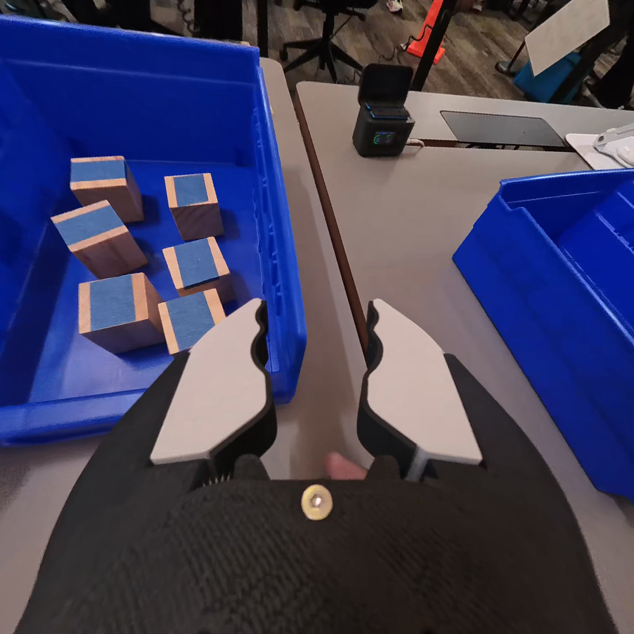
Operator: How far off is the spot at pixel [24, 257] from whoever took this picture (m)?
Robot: 0.212 m.
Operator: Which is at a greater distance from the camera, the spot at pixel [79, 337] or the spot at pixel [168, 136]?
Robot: The spot at pixel [168, 136].
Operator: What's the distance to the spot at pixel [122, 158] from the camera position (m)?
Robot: 0.234 m.
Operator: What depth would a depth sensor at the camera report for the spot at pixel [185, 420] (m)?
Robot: 0.069 m.
